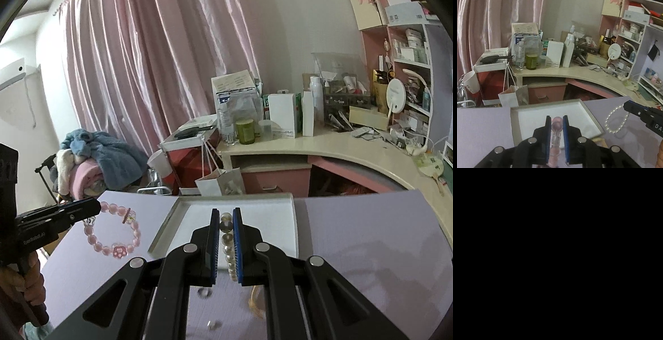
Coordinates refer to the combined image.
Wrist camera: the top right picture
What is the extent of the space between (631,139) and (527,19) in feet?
3.656

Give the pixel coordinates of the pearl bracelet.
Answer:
(616, 121)

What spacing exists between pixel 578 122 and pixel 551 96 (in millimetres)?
488

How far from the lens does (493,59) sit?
57.4 centimetres

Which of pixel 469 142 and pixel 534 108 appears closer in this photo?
pixel 469 142

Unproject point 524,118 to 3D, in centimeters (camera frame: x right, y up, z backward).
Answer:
(-12.8, -12.1, -36.8)

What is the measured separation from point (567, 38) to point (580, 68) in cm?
32.3

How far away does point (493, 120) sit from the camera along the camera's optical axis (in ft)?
1.083

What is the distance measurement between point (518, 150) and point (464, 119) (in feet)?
1.362

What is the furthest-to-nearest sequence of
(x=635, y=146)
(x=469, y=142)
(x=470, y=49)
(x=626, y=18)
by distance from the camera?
(x=626, y=18) > (x=470, y=49) > (x=635, y=146) > (x=469, y=142)

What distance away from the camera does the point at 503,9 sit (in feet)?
2.237

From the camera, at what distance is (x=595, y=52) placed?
1110mm

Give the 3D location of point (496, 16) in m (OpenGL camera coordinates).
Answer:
(-0.495, 0.547, -0.652)

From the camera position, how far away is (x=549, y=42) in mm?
724

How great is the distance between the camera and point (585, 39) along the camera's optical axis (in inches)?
40.12

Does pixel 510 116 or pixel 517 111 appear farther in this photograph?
pixel 517 111

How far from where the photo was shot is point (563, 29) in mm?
1011

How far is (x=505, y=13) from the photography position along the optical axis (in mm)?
710
